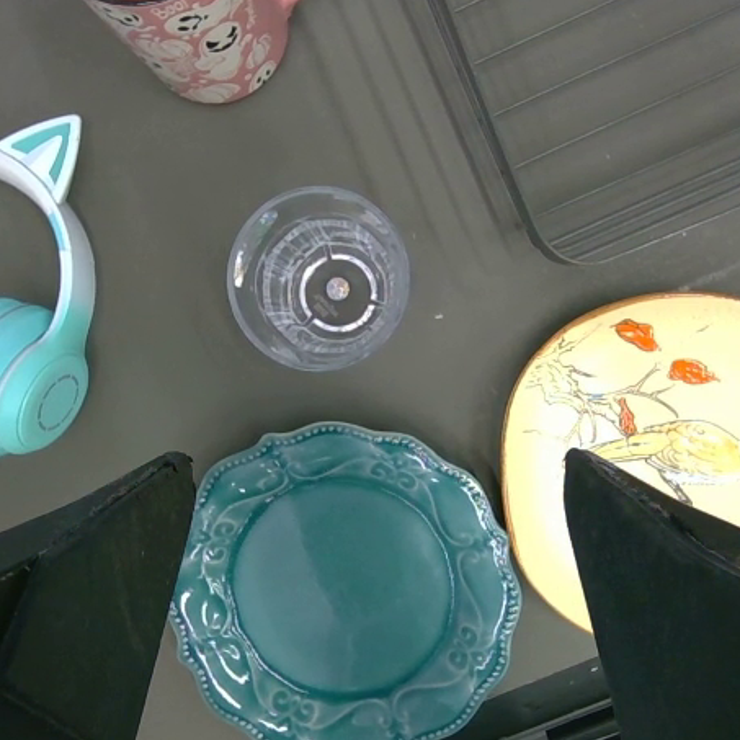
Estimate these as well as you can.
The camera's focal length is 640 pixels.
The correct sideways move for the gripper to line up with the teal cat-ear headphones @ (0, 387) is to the left.
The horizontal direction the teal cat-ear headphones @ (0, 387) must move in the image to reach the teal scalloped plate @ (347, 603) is right.
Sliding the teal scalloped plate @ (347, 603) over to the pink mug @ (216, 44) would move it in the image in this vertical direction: up.
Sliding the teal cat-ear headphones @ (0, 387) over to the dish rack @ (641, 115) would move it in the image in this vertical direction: up.
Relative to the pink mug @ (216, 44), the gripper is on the right.
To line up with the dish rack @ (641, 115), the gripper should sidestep right.
